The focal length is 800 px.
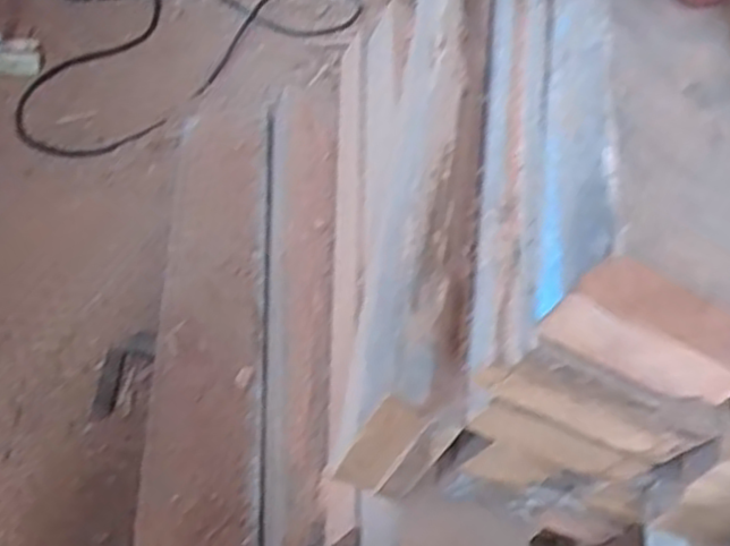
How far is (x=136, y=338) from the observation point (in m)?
1.037

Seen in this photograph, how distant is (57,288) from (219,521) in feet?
1.584

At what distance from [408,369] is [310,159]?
0.565m

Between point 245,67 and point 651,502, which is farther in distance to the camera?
point 245,67

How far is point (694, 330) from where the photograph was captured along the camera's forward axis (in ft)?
1.314

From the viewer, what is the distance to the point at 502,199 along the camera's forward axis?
534 mm

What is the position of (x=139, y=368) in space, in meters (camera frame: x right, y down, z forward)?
(-0.286, 0.120, 1.010)

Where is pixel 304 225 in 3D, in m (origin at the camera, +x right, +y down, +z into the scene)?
(-0.073, -0.058, 0.948)

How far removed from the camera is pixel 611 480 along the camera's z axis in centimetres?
53.7

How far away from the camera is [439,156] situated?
630 mm

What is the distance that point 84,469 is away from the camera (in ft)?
3.138

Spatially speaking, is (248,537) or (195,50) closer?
(248,537)

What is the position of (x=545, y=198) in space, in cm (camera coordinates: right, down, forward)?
(11.0, -4.6, 48.4)

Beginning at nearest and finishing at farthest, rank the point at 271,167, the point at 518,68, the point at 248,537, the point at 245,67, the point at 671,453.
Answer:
the point at 671,453 < the point at 518,68 < the point at 248,537 < the point at 271,167 < the point at 245,67

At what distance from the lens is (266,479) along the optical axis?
0.802 m

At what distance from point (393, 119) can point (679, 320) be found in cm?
51.0

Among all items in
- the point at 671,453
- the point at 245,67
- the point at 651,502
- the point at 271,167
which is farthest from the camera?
the point at 245,67

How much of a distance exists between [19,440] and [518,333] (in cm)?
75.3

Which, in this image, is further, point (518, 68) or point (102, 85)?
point (102, 85)

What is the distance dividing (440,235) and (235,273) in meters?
0.430

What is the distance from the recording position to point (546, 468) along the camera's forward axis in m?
0.538

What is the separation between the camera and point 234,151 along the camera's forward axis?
1100 mm

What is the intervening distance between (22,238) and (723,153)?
3.275 ft
